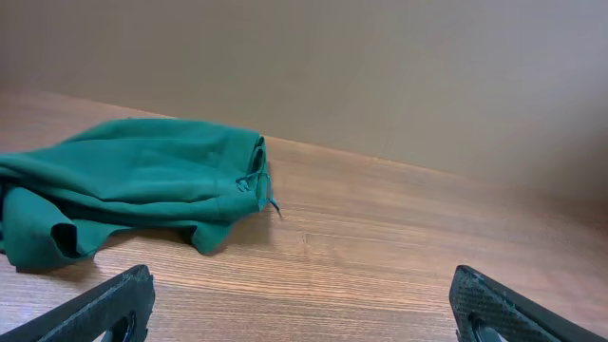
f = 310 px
Camera view: the green fabric at (146, 172) left or right of the gripper? Reply in plain English. That's left.
Is the gripper going to be short of the green fabric at (146, 172) even after moving 40 centimeters in the direction it points? no
